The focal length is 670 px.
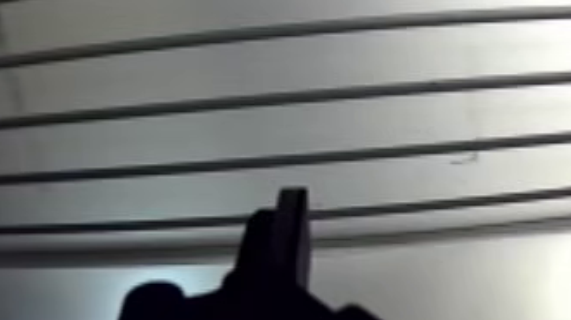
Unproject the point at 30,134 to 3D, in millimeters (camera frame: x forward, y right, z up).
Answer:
(497, -202, 18)

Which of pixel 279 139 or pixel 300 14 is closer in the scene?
pixel 300 14

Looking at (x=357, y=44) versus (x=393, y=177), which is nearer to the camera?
(x=357, y=44)

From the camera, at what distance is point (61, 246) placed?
0.548 m

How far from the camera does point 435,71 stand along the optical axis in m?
0.453

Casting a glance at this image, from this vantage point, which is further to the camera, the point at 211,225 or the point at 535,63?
the point at 211,225

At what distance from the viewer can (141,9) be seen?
443mm

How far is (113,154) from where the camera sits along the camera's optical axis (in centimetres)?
50.1

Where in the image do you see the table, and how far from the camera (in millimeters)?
[369,52], 450 millimeters

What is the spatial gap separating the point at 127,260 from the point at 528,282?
1.109ft

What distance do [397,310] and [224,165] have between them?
195 mm

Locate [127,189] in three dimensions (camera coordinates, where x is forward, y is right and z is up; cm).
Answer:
(51.6, -12.5, -2.4)

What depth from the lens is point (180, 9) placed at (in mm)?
442

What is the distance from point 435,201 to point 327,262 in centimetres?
9.9

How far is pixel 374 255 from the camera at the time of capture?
1.720 ft

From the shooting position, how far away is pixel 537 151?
47.9cm

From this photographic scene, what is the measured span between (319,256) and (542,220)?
18.4 cm

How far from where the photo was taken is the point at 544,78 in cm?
45.4
